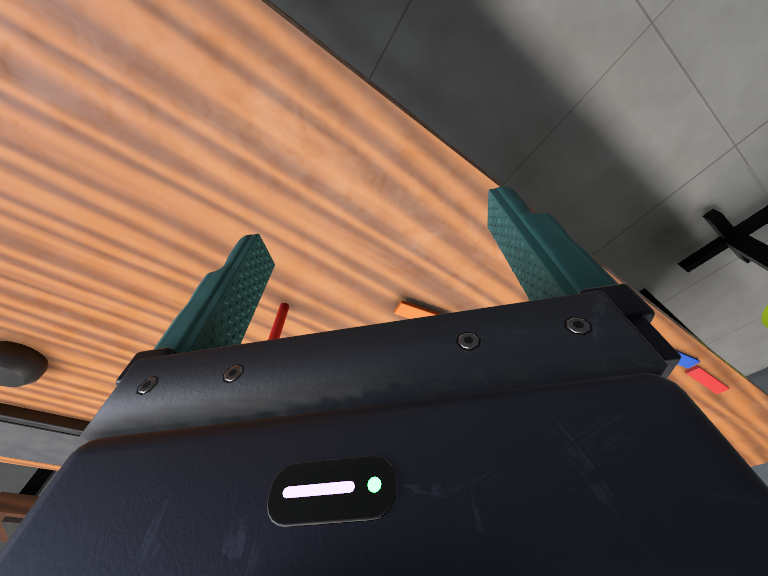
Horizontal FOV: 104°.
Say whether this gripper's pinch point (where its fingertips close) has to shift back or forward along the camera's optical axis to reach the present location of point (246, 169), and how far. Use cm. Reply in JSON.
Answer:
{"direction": "forward", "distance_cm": 22.2}

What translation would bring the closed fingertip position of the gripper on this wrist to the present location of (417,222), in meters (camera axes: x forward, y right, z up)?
(0.274, 0.052, 0.063)

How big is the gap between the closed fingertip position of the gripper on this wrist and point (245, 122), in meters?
0.288

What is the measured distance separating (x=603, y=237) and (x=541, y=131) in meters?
0.595

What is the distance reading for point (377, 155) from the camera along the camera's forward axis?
365 millimetres

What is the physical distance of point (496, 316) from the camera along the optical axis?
63mm

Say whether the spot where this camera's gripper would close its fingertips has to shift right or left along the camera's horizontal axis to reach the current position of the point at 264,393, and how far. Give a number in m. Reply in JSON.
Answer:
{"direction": "left", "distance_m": 0.018}

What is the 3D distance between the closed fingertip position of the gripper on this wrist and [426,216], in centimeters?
28.5

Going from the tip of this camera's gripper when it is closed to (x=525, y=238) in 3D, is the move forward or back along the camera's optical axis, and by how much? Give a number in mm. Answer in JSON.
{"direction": "back", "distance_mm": 46}

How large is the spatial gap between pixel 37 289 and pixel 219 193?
0.377 m

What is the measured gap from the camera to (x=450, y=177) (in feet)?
1.261

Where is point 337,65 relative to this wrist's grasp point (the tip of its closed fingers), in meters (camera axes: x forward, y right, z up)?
(0.158, -0.042, 0.198)

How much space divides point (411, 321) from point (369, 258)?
399mm

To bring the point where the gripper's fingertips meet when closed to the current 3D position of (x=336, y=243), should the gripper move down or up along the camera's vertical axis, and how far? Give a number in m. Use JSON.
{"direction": "up", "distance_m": 0.036}

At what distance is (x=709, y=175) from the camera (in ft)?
3.793

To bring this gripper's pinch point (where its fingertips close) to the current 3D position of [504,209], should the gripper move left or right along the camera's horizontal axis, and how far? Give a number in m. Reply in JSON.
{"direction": "right", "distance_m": 0.054}

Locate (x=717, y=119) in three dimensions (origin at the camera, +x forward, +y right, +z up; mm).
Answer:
(1031, 1139, 575)

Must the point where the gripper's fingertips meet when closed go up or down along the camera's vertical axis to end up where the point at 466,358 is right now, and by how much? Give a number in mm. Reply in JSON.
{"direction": "down", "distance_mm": 42}

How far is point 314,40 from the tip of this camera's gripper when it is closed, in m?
0.276

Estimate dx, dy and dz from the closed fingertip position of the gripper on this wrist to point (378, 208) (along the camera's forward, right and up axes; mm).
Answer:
(259, -2, 79)
